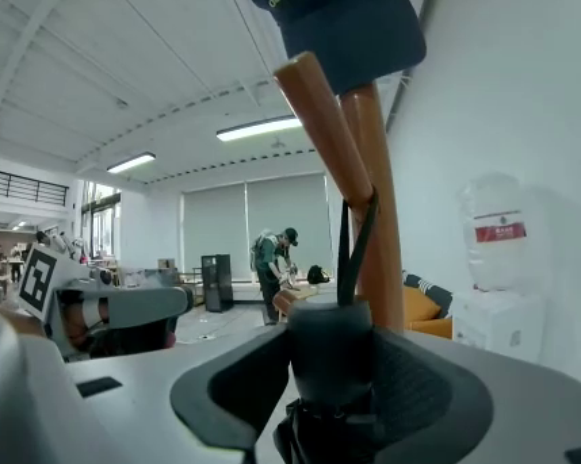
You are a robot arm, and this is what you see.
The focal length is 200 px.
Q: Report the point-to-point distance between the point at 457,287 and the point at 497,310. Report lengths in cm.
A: Measured in 3D, the distance from the point at 457,287 to the point at 497,310 is 88.8 cm.
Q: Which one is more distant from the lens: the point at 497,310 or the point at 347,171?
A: Between the point at 347,171 and the point at 497,310, the one that lies farther from the camera is the point at 497,310.
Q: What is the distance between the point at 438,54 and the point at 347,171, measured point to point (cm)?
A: The Euclidean distance from the point at 438,54 to the point at 347,171 measures 183.9 cm.
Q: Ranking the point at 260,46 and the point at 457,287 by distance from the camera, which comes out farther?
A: Of the point at 260,46 and the point at 457,287, the more distant from the viewpoint is the point at 260,46.
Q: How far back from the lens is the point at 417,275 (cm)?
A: The estimated depth of the point at 417,275 from the camera is 201.8 cm.
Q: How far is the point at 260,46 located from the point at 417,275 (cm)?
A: Taking depth into account, the point at 260,46 and the point at 417,275 are 288.0 cm apart.
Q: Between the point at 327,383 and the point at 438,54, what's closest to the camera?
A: Between the point at 327,383 and the point at 438,54, the one more in the foreground is the point at 327,383.
